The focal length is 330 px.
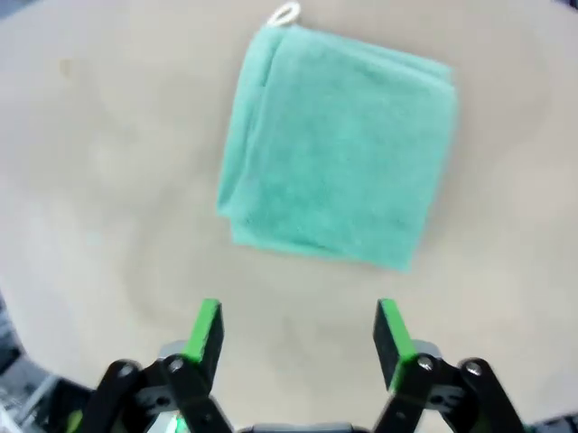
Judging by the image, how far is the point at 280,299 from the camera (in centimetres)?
33.1

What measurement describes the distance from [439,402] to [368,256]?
7.36 inches

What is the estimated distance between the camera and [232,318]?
1.139 ft

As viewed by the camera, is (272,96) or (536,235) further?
(536,235)

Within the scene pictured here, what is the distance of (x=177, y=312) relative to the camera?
13.96 inches

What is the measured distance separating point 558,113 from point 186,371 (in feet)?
1.17

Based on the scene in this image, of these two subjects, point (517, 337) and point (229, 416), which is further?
point (229, 416)

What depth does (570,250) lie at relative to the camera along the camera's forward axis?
273 mm

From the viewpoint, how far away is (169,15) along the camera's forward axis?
240 millimetres

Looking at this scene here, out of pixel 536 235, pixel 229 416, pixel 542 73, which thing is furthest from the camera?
pixel 229 416

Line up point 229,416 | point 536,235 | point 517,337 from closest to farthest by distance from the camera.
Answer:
point 536,235 < point 517,337 < point 229,416

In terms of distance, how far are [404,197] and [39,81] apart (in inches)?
16.06

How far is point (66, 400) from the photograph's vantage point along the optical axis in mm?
1406

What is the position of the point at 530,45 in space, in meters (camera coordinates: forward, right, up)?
(0.210, 0.221, 0.165)

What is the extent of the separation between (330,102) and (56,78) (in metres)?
0.30

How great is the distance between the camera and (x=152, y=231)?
1.051 feet

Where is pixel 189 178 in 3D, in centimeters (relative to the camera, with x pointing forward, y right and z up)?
(29.5, -9.4, 4.3)

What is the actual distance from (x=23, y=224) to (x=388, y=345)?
46.8 cm

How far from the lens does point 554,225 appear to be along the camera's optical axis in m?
0.27

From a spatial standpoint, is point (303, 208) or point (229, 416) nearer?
point (303, 208)

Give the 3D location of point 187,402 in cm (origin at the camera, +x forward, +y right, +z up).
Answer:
(7.8, -2.8, -4.9)

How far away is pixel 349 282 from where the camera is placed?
1.033 ft

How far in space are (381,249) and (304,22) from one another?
0.20 meters
